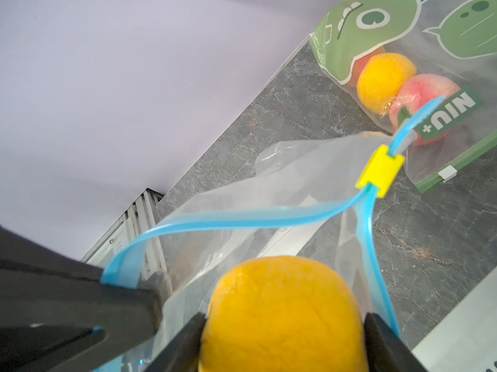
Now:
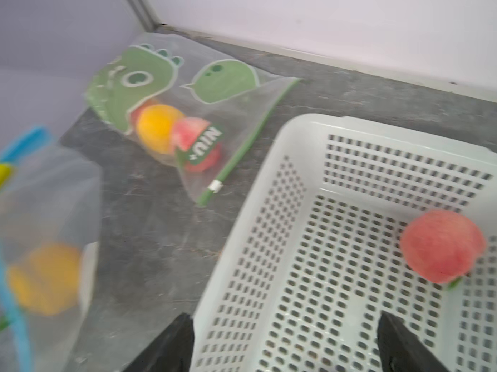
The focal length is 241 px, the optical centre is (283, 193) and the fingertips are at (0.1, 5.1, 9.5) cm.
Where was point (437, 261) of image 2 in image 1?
out of view
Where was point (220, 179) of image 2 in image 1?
[456, 166]
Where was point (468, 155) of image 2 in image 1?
out of view
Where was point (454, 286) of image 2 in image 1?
out of view
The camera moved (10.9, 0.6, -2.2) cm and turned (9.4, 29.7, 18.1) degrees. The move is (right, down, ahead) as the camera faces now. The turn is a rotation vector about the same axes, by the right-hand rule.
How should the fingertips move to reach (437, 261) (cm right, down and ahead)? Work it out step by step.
In image 1: out of view, so can't triangulate
Estimated depth ~ 23.6 cm
Right of the camera ~ 15.1 cm
Down from the camera ~ 6.2 cm
Offset = (right, down, depth) - fingertips = (15.1, 6.2, 23.6) - (0.1, 5.1, 9.5) = (15.0, 1.1, 14.1) cm
Between the fingers? no
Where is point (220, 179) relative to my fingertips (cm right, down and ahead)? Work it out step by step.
In image 1: (456, 166)
Lens distortion: small
Corrected for the turn = (456, 166) rotated by (-9.4, -29.7, -18.1) degrees = (301, 182)
Disparity in x = 301 - 220 = 81 px
Pixels from centre = 301 - 283 = 18 px
Depth = (focal length * move right - pixels from centre * move ahead) / disparity = (241 * 10.9 - 18 * (-2.2)) / 81 = (2626.9 - (-39.6)) / 81 = 2666.5 / 81 = 32.9 cm
Right of the camera = (x - centre x) * depth / focal length = (220 - 283) * 32.9 / 241 = -8.6 cm
Down from the camera = (y - centre y) * depth / focal length = (179 - 193) * 32.9 / 241 = -1.9 cm
Offset = (right, down, depth) - fingertips = (-8.6, -1.9, 32.9) - (0.1, 5.1, 9.5) = (-8.7, -7.0, 23.4) cm
Between the fingers? no
